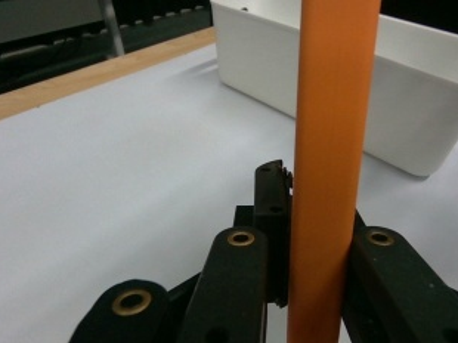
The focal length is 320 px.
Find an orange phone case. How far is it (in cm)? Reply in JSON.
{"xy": [339, 22], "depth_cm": 5.7}
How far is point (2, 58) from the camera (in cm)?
168.9
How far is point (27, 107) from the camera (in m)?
0.376
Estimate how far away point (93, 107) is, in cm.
34.6
